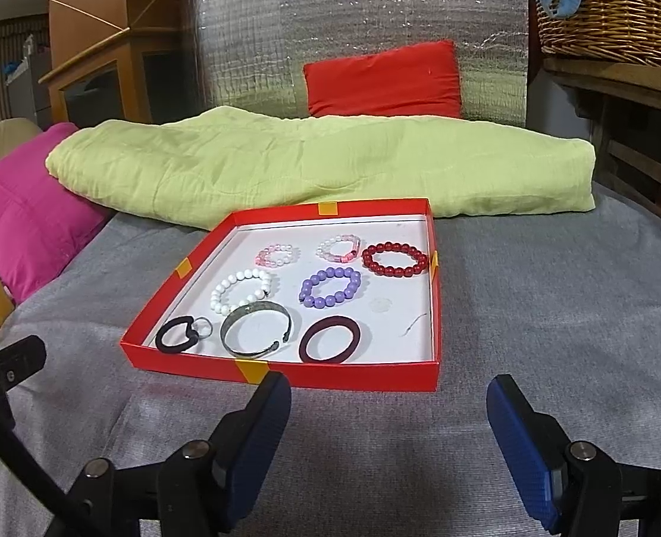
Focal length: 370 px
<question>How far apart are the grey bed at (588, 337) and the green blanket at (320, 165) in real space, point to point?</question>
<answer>Roughly 38.6 centimetres.</answer>
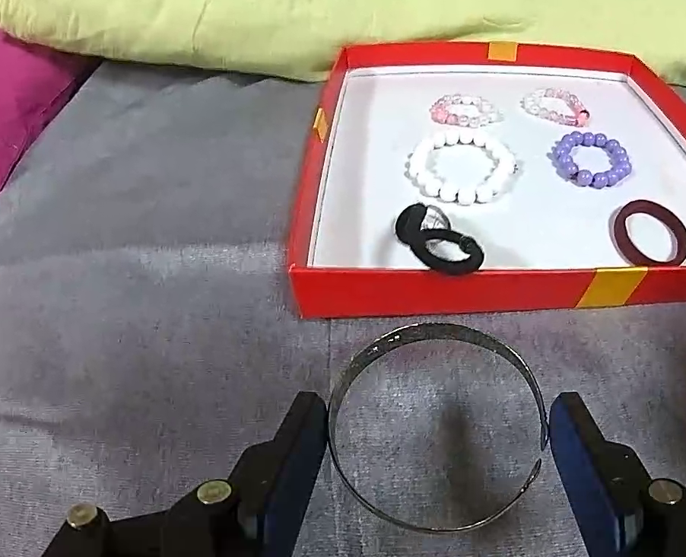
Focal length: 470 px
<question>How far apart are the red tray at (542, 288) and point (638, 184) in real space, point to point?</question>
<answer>Roughly 13.1 centimetres.</answer>
